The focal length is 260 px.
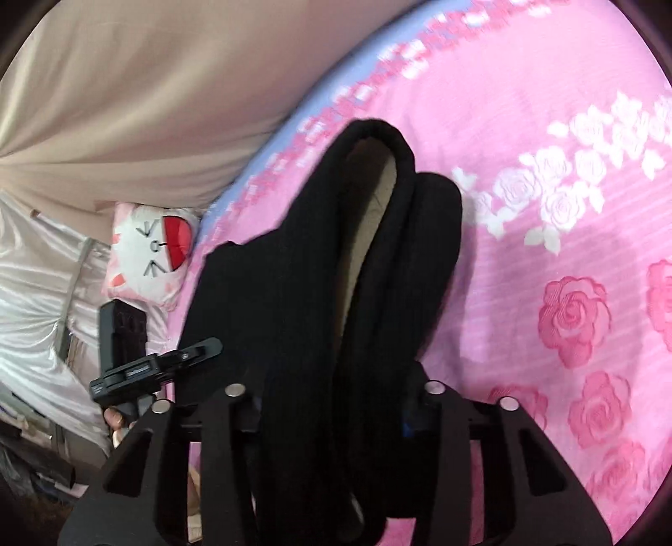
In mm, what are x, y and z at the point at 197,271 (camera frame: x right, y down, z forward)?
(-351, -12, 605)

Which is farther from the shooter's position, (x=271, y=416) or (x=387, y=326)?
(x=387, y=326)

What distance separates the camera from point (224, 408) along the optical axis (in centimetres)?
7.0

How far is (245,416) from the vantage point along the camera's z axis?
0.072 metres

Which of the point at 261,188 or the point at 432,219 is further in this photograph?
the point at 261,188

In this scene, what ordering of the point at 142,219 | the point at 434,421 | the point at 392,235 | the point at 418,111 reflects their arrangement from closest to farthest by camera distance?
the point at 434,421
the point at 392,235
the point at 418,111
the point at 142,219

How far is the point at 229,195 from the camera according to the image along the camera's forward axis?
61.4cm

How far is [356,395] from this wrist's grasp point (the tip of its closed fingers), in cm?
4.0

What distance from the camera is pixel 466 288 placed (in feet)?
0.386

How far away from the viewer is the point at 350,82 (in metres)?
0.325

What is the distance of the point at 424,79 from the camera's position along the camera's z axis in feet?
0.637

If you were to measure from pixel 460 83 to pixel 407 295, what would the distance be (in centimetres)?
19.7

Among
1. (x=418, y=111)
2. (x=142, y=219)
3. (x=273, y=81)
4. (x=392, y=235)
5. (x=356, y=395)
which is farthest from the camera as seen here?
(x=142, y=219)

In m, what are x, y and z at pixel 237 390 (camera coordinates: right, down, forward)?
(-0.034, 0.040, 0.080)

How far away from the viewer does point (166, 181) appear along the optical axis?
55.5 cm

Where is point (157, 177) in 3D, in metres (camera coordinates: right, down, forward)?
(-0.458, -0.258, 0.522)

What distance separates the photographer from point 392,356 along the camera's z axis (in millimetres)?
98

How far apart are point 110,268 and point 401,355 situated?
3.333 ft

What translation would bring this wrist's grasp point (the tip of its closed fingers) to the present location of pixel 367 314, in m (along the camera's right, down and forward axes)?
(0.013, -0.021, -0.025)

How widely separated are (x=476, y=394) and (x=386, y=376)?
48 millimetres

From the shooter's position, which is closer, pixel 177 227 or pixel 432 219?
pixel 432 219

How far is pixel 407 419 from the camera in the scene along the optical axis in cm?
7.0

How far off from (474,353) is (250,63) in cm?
45.6

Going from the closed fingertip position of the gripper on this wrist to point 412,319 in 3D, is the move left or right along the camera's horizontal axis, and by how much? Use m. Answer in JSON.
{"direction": "right", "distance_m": 0.032}

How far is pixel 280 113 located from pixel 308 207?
1.462ft

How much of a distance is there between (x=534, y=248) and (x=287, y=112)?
0.506 m

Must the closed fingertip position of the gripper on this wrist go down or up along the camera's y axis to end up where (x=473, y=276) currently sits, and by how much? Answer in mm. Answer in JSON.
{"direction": "up", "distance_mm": 37}
